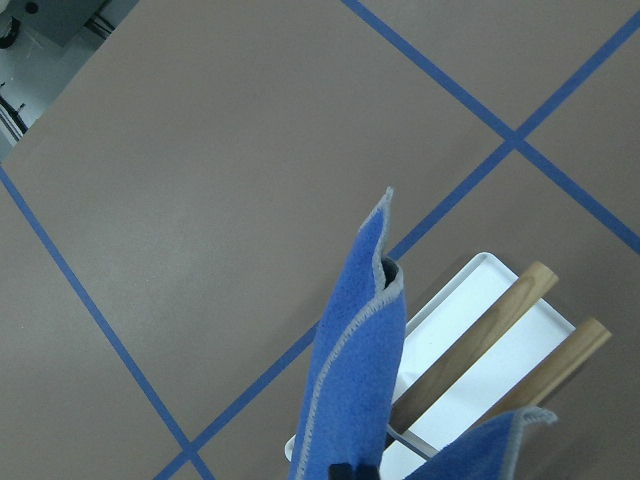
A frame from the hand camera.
Operator: So how far away from us is the spot at (225, 337) in this picture (millimeters)?
Robot: Around 433 mm.
Operator: Compared with the spot at (561, 303), is the spot at (40, 399) closer to the camera? Return a boolean.
Robot: False
Operator: How far is the spot at (398, 101) from where the picture was taken (millimeters)?
Robot: Around 413 mm.
Operator: Could you estimate how far the spot at (595, 353) is from the camera (millimeters)?
Robot: Around 348 mm.
Operator: How far is the spot at (108, 369) located from the spot at (398, 101) (millimeters)?
Robot: Around 380 mm.
Operator: Give the depth of the spot at (121, 90) relative to the camera. Use millimeters.
Robot: Around 500 mm.
Operator: Looking at this photo, what's the depth of the spot at (108, 369) (millimeters)?
Robot: Around 463 mm.
